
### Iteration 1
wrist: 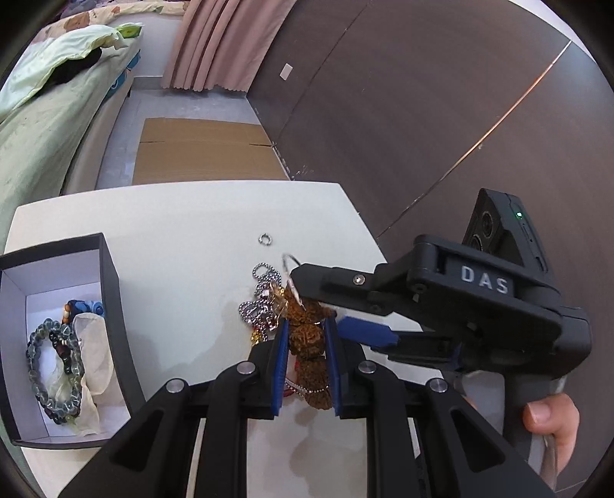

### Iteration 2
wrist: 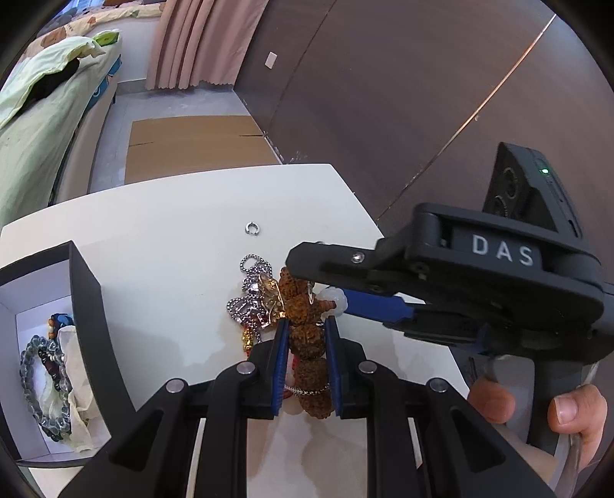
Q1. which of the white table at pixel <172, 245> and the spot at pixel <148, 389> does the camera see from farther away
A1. white table at pixel <172, 245>

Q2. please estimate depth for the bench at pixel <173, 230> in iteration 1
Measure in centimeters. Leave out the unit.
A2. 18.7

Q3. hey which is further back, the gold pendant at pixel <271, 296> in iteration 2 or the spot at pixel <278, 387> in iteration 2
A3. gold pendant at pixel <271, 296> in iteration 2

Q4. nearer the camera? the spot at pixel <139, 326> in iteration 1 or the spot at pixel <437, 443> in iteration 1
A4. spot at pixel <437, 443> in iteration 1

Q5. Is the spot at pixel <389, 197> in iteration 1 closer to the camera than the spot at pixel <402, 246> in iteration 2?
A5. no

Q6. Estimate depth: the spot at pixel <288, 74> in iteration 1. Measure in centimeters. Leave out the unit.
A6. 95.2

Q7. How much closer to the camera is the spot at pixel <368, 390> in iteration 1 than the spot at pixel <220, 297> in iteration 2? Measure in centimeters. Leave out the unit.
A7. 9.9

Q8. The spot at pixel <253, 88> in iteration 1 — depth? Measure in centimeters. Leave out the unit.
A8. 126.1

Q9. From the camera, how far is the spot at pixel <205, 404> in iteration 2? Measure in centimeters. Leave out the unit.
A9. 6.4

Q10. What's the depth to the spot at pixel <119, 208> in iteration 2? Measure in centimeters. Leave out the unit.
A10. 16.0

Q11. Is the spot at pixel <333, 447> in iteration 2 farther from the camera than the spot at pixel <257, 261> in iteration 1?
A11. no

